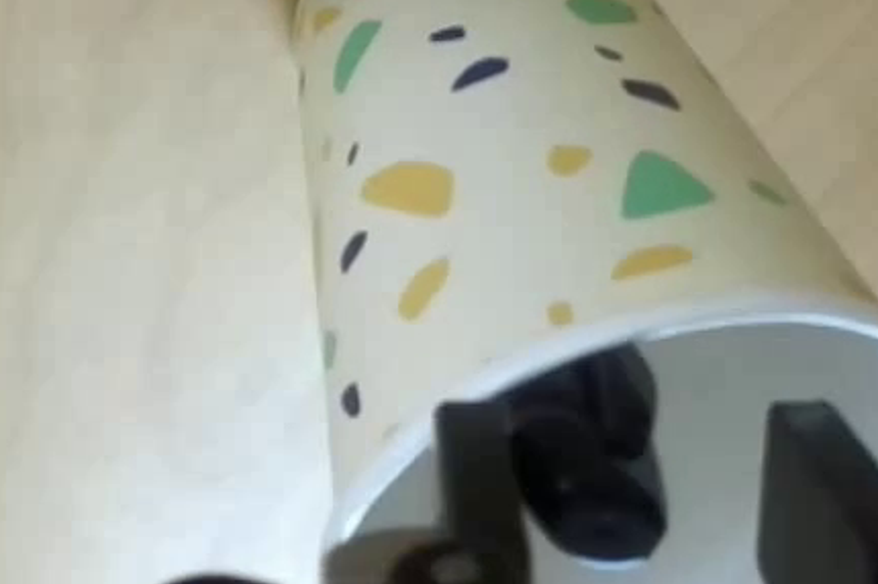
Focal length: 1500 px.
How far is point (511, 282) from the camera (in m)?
0.18
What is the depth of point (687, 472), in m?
0.23
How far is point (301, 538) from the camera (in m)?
0.38
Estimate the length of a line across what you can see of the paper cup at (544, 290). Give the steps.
Real size ~ 7.1 cm
Edges: (334, 460), (746, 129)
Size in the image = sqrt((746 - 334)**2 + (460 - 129)**2) = 528 px
